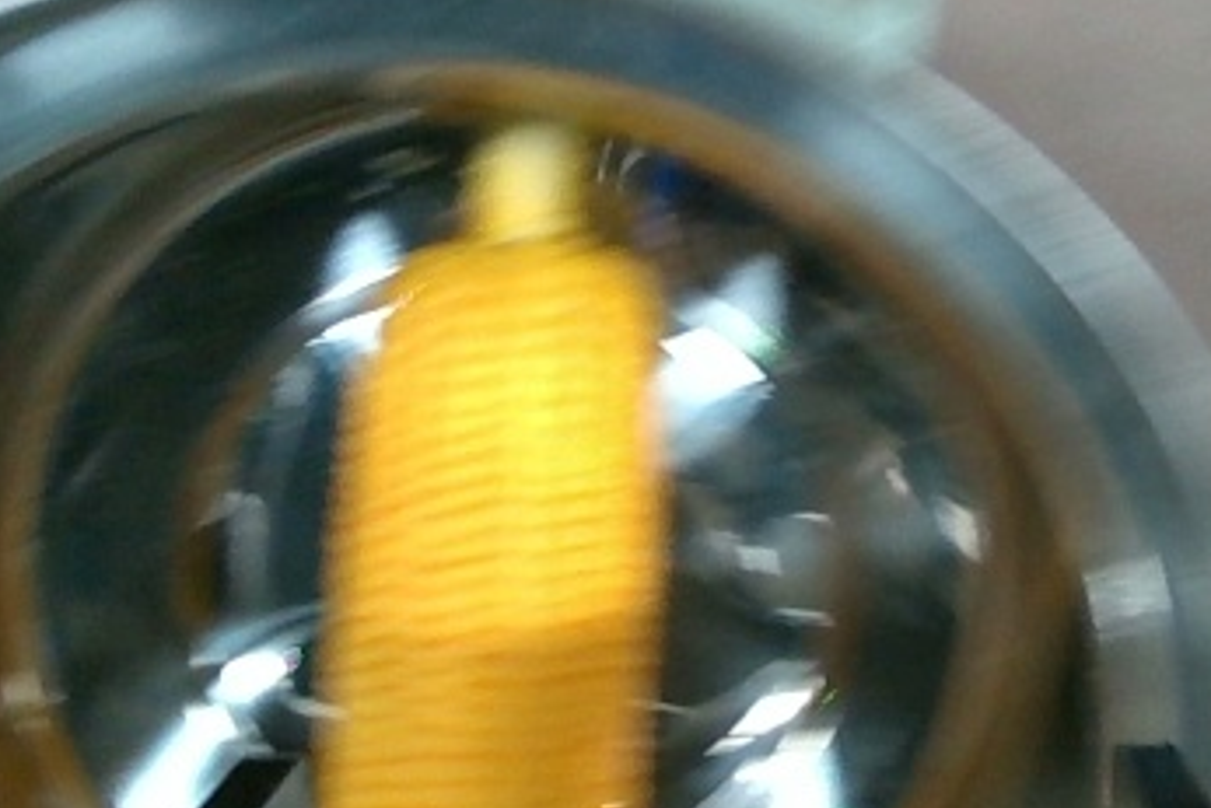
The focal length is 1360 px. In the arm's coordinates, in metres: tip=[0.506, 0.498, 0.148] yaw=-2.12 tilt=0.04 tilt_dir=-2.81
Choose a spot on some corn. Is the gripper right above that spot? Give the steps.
Corn: at (495, 582)
Spot straight below the gripper: (732, 534)
Offset right in the picture ≈ -0.030 m
Offset up in the picture ≈ 0.016 m (measured parallel to the ground, though from here the point appears below the landing spot)
Picture right, in the arm's axes = (cos(yaw), sin(yaw)) = (cos(-2.12), sin(-2.12)) = (-0.522, -0.853)
Picture up, in the arm's axes = (-sin(yaw), cos(yaw)) = (0.853, -0.522)
Move = offset right · picture right + offset up · picture up = -0.030 · (-0.522, -0.853) + 0.016 · (0.853, -0.522) = (0.029, 0.017) m
Goal = tip + move = (0.506, 0.498) + (0.029, 0.017) = (0.535, 0.515) m
Length of the move = √(0.029² + 0.017²) = 0.034 m
Lined up (within 0.02 m)? 0.034 ≥ 0.02, so no
